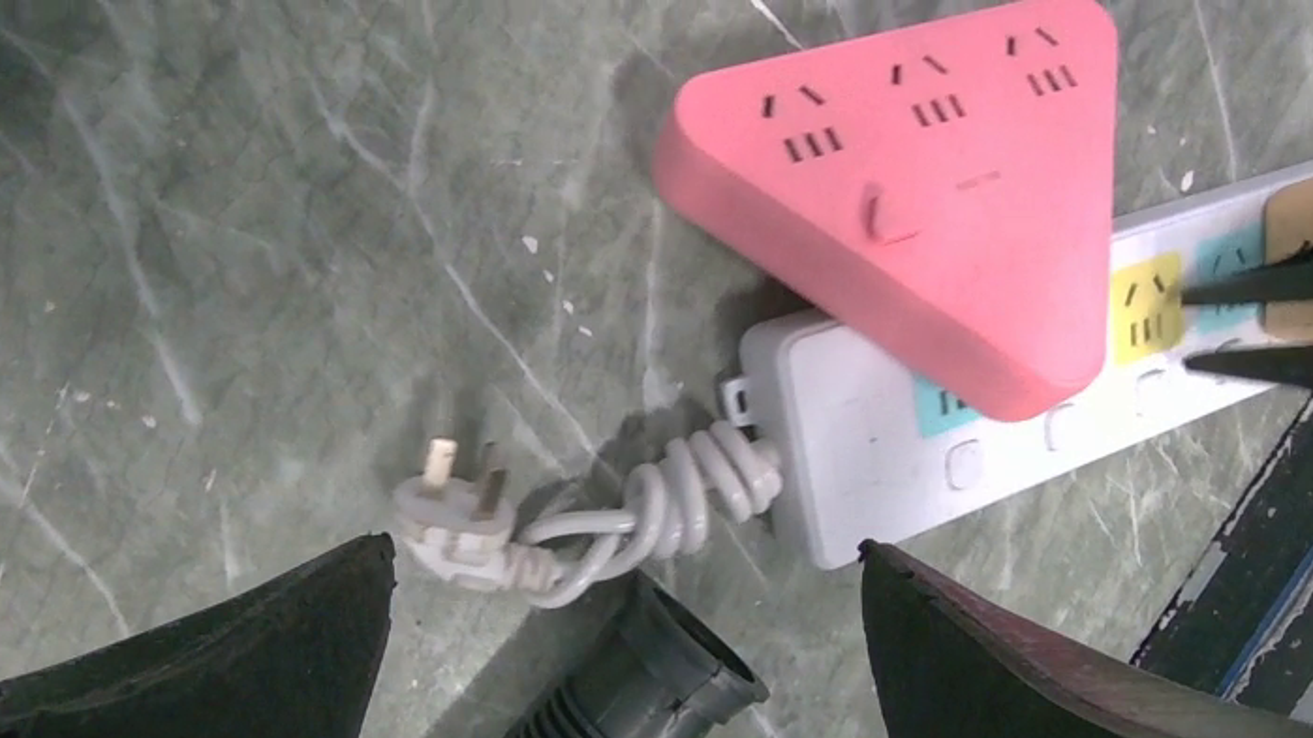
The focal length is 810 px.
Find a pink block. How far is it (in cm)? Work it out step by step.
Location: (889, 160)
Endpoints: (679, 210), (1111, 210)
Span in pixels = 1111 − 679 = 432 px
True span ≈ 12.4 cm
Distance = focal length × true span / span in pixels = 810 × 12.4 / 432 = 23.2 cm
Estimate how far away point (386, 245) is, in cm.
22.0
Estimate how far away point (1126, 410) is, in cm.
29.0
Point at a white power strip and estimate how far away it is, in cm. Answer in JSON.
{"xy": [900, 461], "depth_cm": 25.8}
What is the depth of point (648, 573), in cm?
27.0
